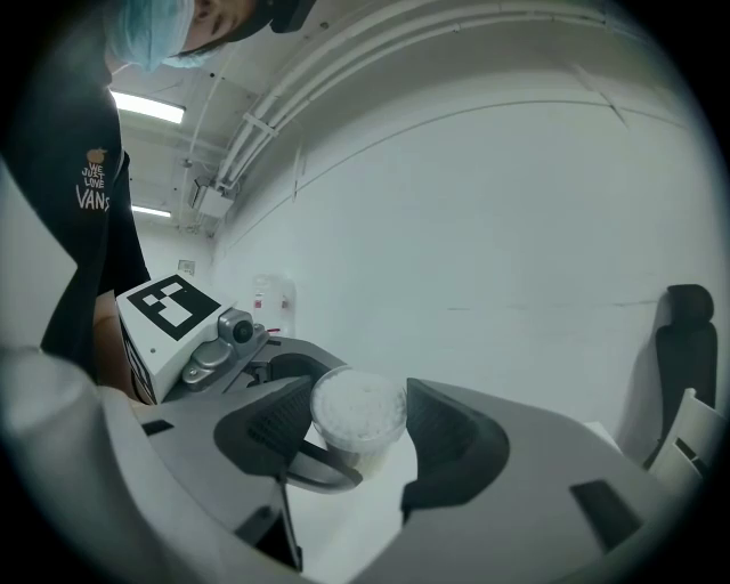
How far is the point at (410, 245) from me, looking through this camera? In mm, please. It's roughly 796 mm from the lens.
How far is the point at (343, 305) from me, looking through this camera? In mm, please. It's roughly 1015 mm from the lens.
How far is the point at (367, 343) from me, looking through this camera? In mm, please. It's roughly 900 mm from the lens.
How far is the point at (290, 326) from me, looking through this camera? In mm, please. It's roughly 1338 mm from the lens.
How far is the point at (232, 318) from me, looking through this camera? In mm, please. It's roughly 115 mm from the lens.
